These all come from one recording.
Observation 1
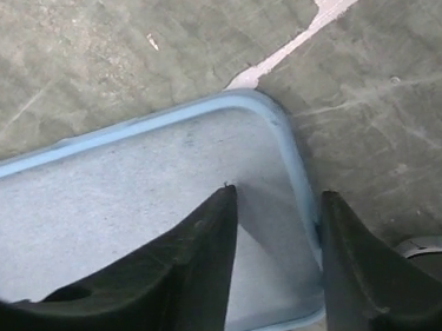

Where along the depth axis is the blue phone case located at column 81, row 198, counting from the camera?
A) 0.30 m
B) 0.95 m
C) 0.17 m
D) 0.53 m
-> C
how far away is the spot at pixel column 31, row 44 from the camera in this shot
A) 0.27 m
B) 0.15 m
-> B
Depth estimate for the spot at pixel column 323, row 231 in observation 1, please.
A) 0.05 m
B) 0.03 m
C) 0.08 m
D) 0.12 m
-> D
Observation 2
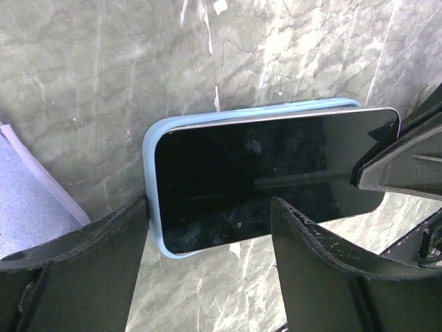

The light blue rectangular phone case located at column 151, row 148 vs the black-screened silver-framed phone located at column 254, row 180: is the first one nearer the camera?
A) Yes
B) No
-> A
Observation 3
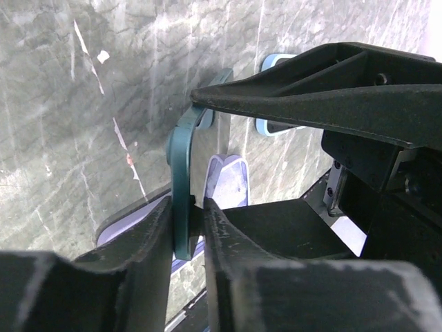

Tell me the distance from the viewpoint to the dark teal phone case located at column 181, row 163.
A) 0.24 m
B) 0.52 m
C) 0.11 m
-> C
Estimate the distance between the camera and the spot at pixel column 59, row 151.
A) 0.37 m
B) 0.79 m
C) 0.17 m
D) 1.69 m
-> C
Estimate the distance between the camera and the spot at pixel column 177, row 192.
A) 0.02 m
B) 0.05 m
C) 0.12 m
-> C
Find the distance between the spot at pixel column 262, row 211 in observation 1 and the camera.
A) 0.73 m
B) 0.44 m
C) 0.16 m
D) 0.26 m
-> C
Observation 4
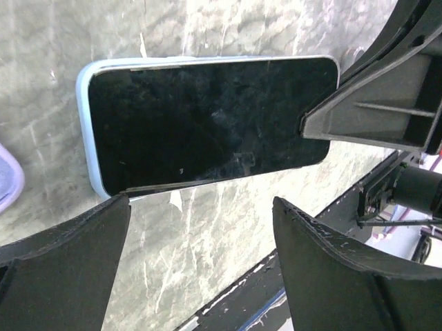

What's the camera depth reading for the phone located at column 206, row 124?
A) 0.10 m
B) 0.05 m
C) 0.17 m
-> C
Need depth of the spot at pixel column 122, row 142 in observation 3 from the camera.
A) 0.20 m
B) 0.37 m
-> A
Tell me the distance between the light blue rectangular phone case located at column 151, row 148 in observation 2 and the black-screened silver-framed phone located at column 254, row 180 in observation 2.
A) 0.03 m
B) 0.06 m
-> B
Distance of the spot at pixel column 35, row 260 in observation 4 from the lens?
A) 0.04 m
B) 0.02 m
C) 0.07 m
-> C
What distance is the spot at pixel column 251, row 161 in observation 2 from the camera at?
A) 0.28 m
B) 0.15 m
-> B
